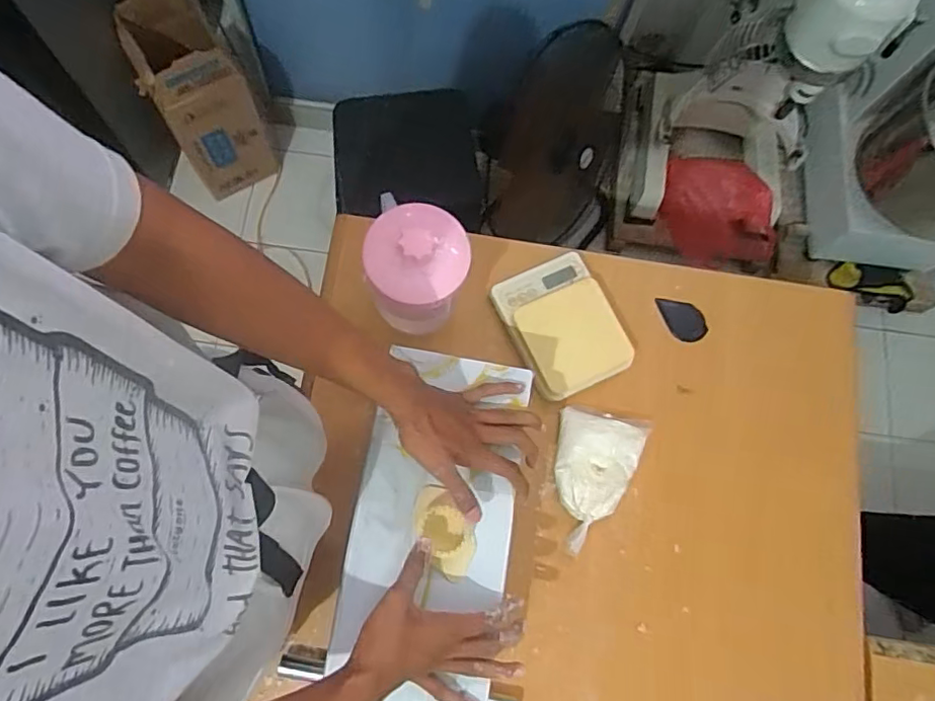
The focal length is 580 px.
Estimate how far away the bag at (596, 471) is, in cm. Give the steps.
Edge pixels: (606, 415), (574, 554)
Actual span ≈ 18.0 cm
Span in the image = √((606 - 574)² + (554 - 415)²) = 143 px
Distance from the camera = focal length × actual span / span in the image = 580 × 18.0 / 143 = 73.0 cm
